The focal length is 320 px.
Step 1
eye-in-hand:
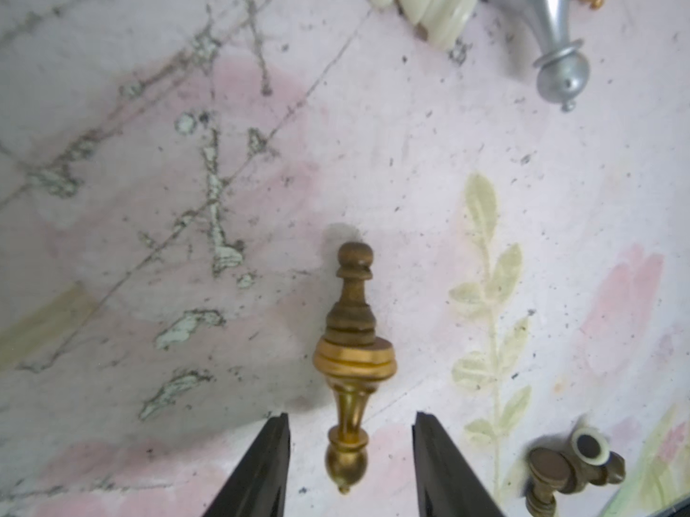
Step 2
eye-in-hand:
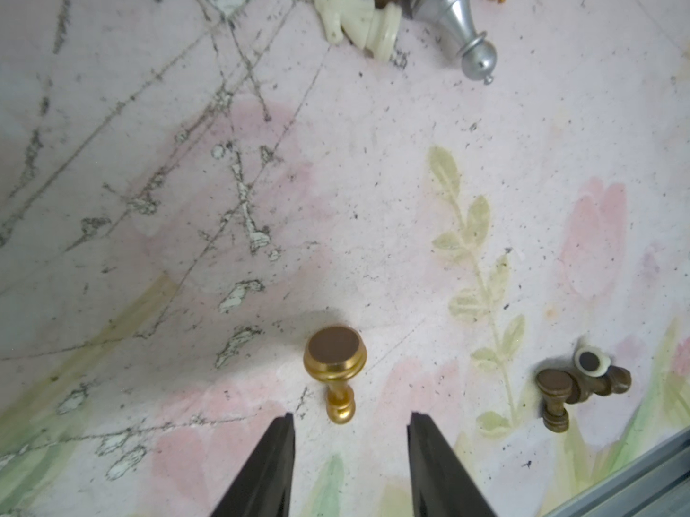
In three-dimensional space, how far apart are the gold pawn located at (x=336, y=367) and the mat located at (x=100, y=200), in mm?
97 millimeters
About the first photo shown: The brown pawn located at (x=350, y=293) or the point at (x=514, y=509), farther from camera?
The point at (x=514, y=509)
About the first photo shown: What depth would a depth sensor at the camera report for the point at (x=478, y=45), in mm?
98 millimeters
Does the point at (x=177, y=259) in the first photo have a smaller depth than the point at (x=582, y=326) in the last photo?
Yes
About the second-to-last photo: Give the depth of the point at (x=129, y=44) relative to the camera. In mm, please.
72 millimeters
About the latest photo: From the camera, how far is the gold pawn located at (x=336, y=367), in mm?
120 millimeters
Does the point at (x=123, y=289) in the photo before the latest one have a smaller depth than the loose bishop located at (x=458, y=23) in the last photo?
Yes
